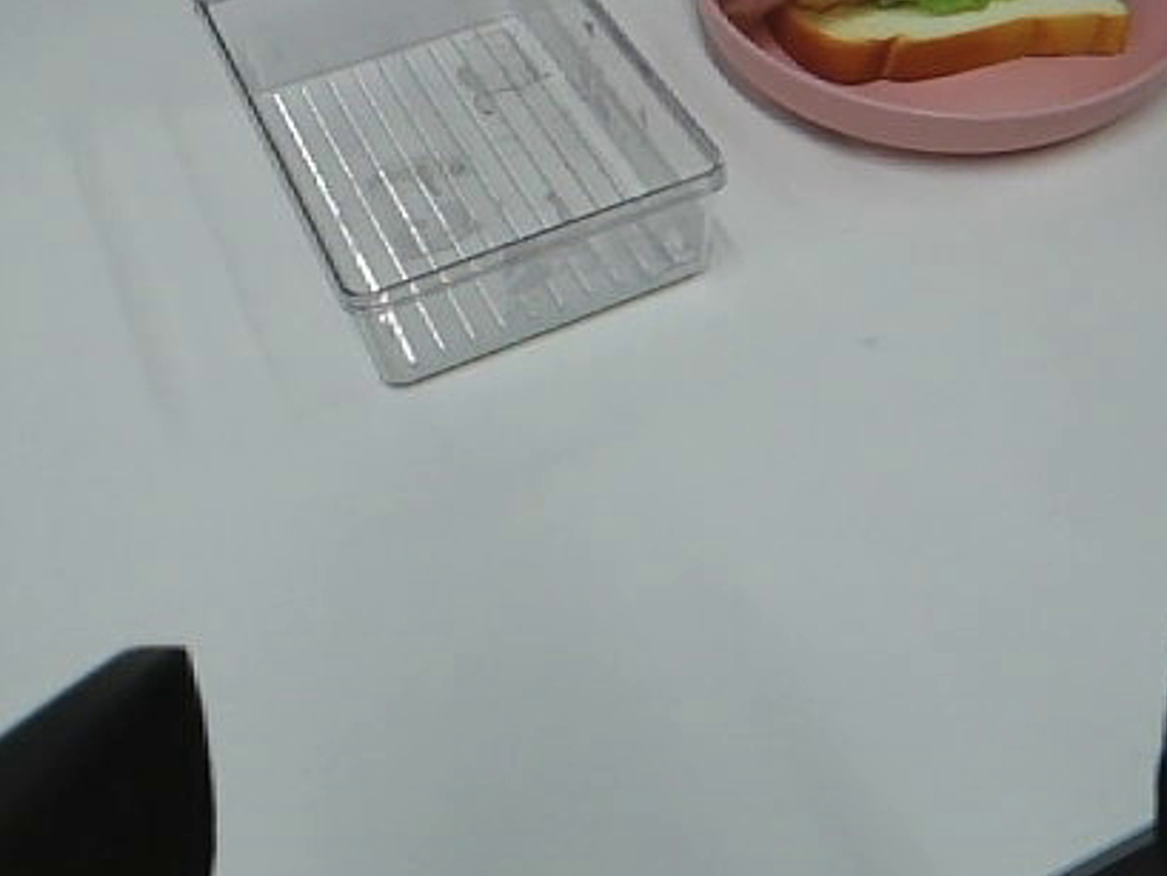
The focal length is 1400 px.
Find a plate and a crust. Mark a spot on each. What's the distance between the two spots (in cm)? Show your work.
Plate: at (1020, 104), depth ≈ 54.9 cm
Crust: at (1091, 32), depth ≈ 56.1 cm
Difference in the image plane ≈ 4.3 cm
Depth difference = 56.1 − 54.9 = 1.2 cm
Distance = √(difference in the image plane² + depth difference²) = √(4.3² + 1.2²) = 4.5 cm
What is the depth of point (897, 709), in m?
0.39
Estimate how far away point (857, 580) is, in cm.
41.5
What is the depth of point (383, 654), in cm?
40.2
